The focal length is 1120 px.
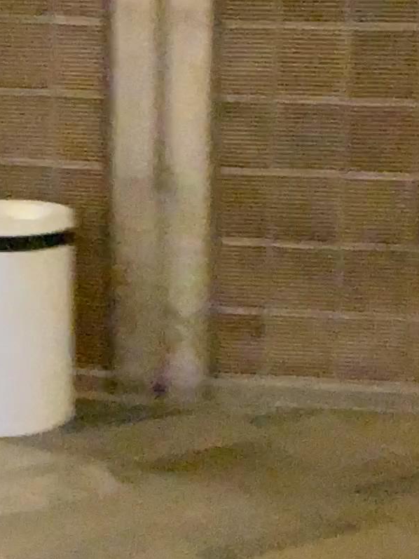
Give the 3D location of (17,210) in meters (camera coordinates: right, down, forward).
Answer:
(-0.65, -0.24, 3.79)

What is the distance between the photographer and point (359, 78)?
3.81 metres

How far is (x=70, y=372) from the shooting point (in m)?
4.01

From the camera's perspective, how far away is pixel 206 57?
3829 mm

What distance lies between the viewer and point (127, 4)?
3781 millimetres

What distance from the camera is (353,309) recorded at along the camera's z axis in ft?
13.1

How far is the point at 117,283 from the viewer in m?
4.02

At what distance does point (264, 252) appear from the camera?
13.0 feet

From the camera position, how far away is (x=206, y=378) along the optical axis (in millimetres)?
4079

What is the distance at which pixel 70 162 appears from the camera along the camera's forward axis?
3.98 meters

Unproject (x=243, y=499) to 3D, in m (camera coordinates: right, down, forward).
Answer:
(0.10, 0.62, 3.22)
